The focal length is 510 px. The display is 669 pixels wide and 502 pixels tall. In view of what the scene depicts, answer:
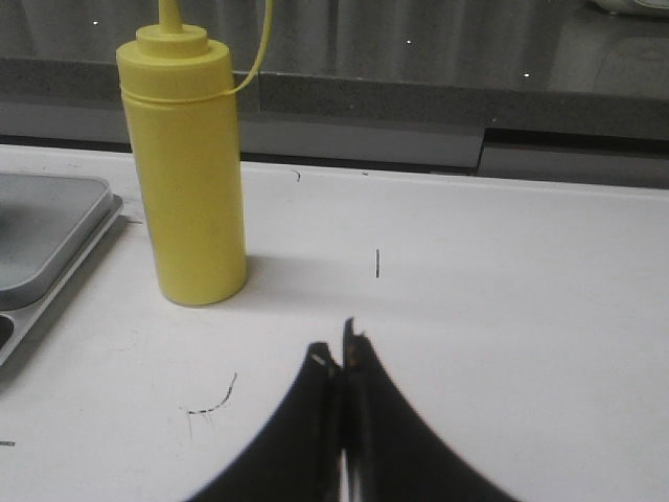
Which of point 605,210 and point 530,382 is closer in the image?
point 530,382

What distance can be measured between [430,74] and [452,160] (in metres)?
0.088

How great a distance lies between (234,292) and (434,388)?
0.480 ft

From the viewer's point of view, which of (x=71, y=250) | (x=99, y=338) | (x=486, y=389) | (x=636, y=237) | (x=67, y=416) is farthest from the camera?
(x=636, y=237)

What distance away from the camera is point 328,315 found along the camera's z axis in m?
0.347

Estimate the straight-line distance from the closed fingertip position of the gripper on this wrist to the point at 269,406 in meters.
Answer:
0.182

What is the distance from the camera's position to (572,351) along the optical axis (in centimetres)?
32.6

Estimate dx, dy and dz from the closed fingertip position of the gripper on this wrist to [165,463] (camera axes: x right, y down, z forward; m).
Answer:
(-0.084, 0.078, 0.138)

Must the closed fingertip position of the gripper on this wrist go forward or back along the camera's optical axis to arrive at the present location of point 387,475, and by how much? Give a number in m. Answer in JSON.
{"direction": "back", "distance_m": 0.051}

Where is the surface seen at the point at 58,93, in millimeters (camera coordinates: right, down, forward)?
(-270, -143, 513)

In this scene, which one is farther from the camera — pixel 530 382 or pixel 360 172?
pixel 360 172

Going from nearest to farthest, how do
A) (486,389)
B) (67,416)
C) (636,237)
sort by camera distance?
(67,416), (486,389), (636,237)

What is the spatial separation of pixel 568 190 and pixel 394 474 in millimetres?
505

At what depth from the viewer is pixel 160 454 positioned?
0.848 feet

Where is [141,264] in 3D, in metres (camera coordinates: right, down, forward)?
(-0.142, 0.019, 0.388)

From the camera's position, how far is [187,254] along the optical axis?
1.049 ft

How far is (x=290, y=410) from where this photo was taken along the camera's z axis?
8.3 centimetres

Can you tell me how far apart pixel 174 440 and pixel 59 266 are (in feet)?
0.495

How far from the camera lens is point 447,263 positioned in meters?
0.402

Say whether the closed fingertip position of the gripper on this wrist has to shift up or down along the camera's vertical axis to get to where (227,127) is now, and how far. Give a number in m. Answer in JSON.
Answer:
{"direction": "up", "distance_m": 0.094}

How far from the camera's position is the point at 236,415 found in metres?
0.278

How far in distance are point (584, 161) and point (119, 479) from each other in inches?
19.18

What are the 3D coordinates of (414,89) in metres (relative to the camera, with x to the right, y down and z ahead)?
(0.078, -0.140, 0.484)

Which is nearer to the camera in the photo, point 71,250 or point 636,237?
point 71,250

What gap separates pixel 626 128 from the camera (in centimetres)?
48.8

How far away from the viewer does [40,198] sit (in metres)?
0.391

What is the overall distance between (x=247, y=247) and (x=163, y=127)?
0.509 ft
